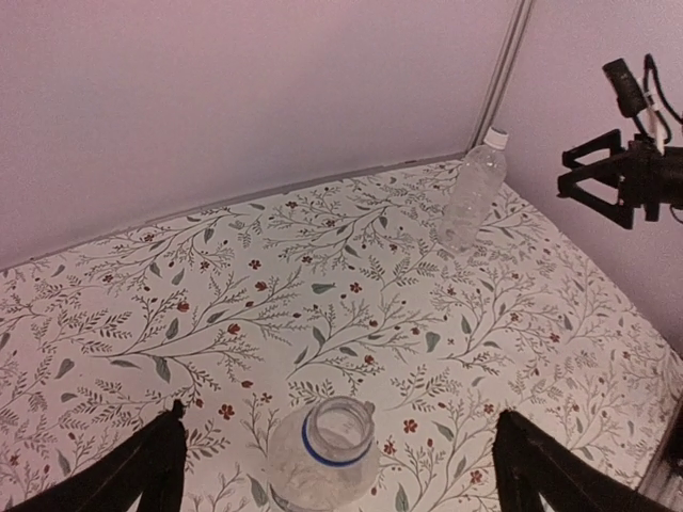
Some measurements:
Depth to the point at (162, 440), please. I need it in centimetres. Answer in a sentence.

Looking through the camera, the point at (162, 440) is about 8.0 centimetres away.

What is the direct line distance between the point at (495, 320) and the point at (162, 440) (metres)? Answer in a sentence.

Measured point to point, the point at (495, 320) and the point at (162, 440) are 0.491 metres apart.

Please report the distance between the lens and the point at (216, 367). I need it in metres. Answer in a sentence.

The point at (216, 367) has a depth from the camera of 0.380 metres.

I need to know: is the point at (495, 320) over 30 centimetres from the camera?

Yes

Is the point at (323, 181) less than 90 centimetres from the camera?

Yes

